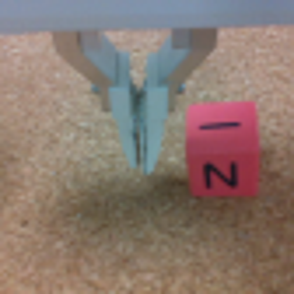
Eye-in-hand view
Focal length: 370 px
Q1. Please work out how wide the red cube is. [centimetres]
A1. around 3.2 centimetres

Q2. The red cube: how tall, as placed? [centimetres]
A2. around 3.4 centimetres

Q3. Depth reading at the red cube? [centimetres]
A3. around 17.6 centimetres

